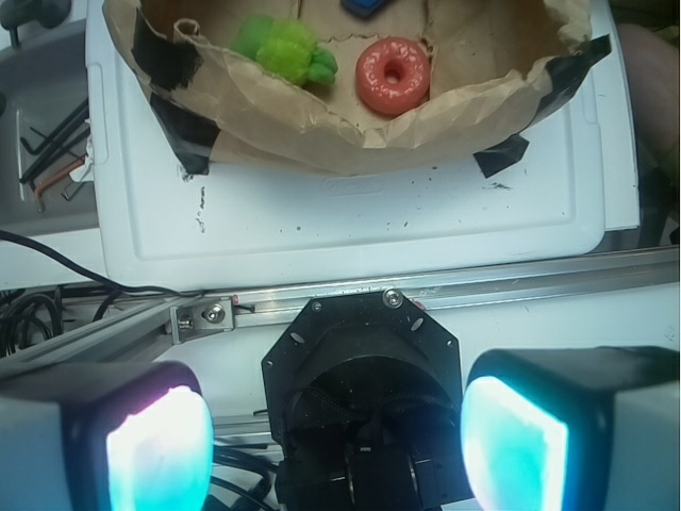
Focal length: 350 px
<question>depth from camera for the spot at (365, 282)
Answer in cm. Tell me briefly.</question>
<answer>About 27.4 cm.</answer>
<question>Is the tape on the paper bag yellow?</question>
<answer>No, the tape on the paper bag is black.</answer>
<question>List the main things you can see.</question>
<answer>Paper bag, pink donut, green toy, blue object, white lid, hex keys, metal rails, cables, gripper</answer>
<question>Depth estimate for the aluminium rail near (426, 294), please. Answer in cm. Answer in a sentence.</question>
<answer>The aluminium rail near (426, 294) sits about 27.4 cm away.</answer>
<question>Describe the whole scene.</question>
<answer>An open brown paper bag with black tape on it sits on a white plastic surface, holding a pink toy donut, a bright green soft-looking item and part of a blue object. Below it are metal rails and a black mechanical part, with dark cables and a grey tray of hex keys to the left. Two glowing gripper fingers show at the bottom corners.</answer>
